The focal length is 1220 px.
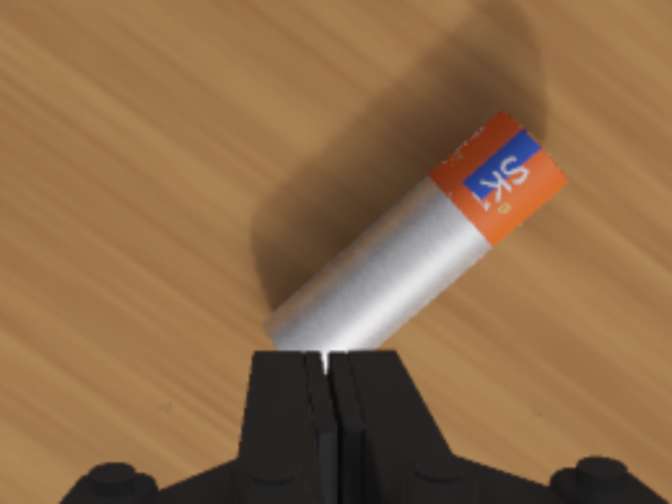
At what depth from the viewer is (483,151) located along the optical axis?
0.259 metres

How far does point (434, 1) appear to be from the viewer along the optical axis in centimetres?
26.8

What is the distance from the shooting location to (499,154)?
0.258 m

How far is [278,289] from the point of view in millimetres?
280

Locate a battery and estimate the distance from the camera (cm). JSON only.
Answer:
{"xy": [421, 242], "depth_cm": 25.9}

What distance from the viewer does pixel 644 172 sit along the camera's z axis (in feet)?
0.923

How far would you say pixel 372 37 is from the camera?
0.269m

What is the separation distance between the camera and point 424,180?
0.873 feet
